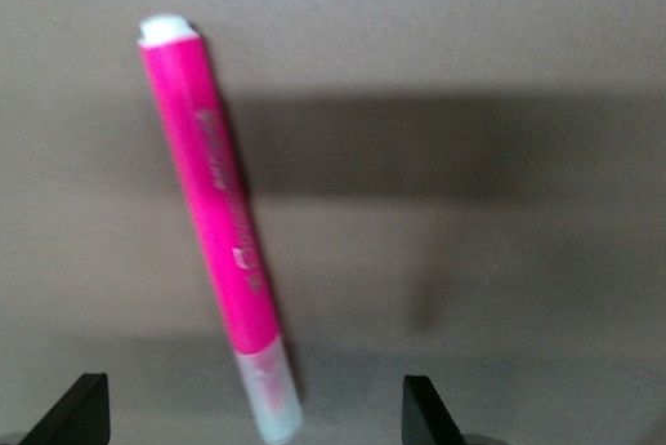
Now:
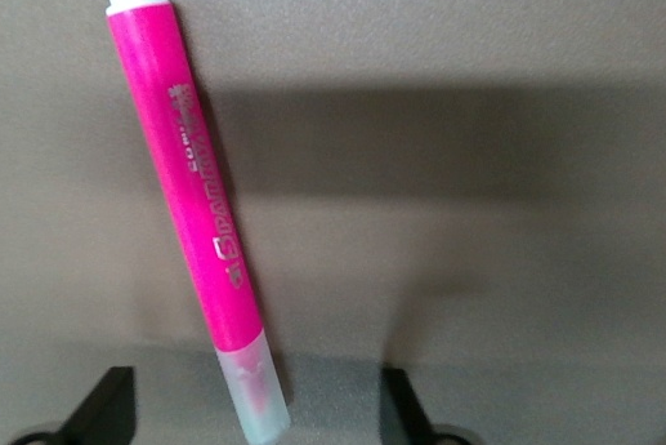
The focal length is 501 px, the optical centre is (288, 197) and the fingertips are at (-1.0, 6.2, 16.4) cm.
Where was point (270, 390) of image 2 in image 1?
[285, 389]
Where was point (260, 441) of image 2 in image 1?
[275, 439]
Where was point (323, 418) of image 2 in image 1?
[335, 417]
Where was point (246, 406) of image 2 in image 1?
[262, 405]
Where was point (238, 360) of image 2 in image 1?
[256, 362]
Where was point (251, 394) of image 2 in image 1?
[267, 393]
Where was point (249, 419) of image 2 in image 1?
[264, 418]
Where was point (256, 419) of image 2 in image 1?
[272, 418]
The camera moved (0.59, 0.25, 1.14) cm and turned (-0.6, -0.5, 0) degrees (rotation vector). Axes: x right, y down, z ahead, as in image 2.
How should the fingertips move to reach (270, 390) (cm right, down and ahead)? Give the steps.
Same point in image 1: (285, 389)
Lens distortion: small
Corrected for the turn = (285, 389) rotated by (0.6, 0.5, 0) degrees = (289, 383)
Parallax in x = 289 - 270 = 19 px
Pixels from centre = 289 - 288 = 1 px
Depth = (focal length · move right - pixels from centre · move ahead) / parallax = (501 · 0.59 - 1 · 1.14) / 19 = (295.59 - 1.14) / 19 = 294.45 / 19 = 15.5 cm
Right of the camera = (x - centre x) · depth / focal length = (270 - 288) · 15.5 / 501 = -0.6 cm
Down from the camera = (y - centre y) · depth / focal length = (390 - 197) · 15.5 / 501 = 6.0 cm
From the fingertips = (right, down, depth) - fingertips = (-0.6, 6.0, 15.5) - (-1.0, 6.2, 16.4) = (0.4, -0.2, -0.9) cm
Between the fingers? yes
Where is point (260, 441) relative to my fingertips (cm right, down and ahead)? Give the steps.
Same point in image 1: (275, 439)
Lens distortion: small
Corrected for the turn = (275, 439) rotated by (0.6, 0.5, 0) degrees = (279, 433)
Parallax in x = 279 - 260 = 19 px
Pixels from centre = 279 - 288 = -9 px
Depth = (focal length · move right - pixels from centre · move ahead) / parallax = (501 · 0.59 - (-9) · 1.14) / 19 = (295.59 - (-10.26)) / 19 = 305.85 / 19 = 16.1 cm
Right of the camera = (x - centre x) · depth / focal length = (260 - 288) · 16.1 / 501 = -0.9 cm
Down from the camera = (y - centre y) · depth / focal length = (441 - 197) · 16.1 / 501 = 7.8 cm
From the fingertips = (right, down, depth) - fingertips = (-0.9, 7.8, 16.1) - (-1.0, 6.2, 16.4) = (0.1, 1.6, -0.3) cm
Between the fingers? maybe
